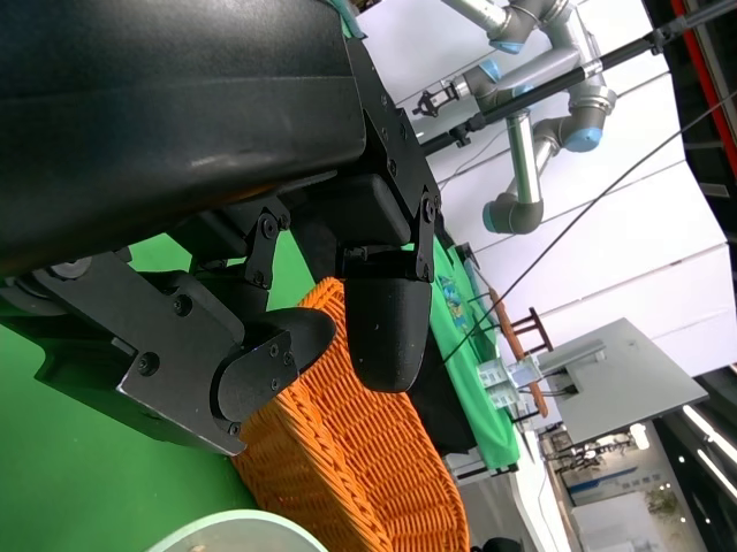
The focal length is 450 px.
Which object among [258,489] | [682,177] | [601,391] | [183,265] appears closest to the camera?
[258,489]

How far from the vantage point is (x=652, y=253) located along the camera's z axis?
6.054 feet

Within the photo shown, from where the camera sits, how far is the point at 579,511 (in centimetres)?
489.1

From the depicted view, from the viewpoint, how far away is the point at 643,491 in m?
4.674

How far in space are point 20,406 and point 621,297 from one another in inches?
82.28

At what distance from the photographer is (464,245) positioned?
70.60 inches

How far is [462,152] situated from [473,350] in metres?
1.071

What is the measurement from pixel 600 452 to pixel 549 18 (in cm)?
452.1

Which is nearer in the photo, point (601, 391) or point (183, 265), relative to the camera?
point (183, 265)

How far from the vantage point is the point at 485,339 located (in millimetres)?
1116

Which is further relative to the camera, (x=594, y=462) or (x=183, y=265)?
(x=594, y=462)

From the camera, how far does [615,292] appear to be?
74.96 inches

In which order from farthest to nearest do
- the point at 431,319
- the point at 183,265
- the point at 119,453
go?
the point at 431,319
the point at 183,265
the point at 119,453

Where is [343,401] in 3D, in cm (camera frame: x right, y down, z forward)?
(-3.2, 12.2, 44.1)

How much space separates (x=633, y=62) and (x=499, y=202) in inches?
31.18

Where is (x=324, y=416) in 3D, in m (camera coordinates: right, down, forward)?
(-0.051, 0.136, 0.439)

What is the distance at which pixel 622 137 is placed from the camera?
69.27 inches

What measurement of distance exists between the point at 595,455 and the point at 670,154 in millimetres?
3886

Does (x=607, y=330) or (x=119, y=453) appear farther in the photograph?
(x=607, y=330)

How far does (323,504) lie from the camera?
0.280 m

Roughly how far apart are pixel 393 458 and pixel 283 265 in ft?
0.787

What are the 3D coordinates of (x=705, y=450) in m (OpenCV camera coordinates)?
(3.520, 1.854, 4.750)

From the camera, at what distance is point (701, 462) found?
4761 mm
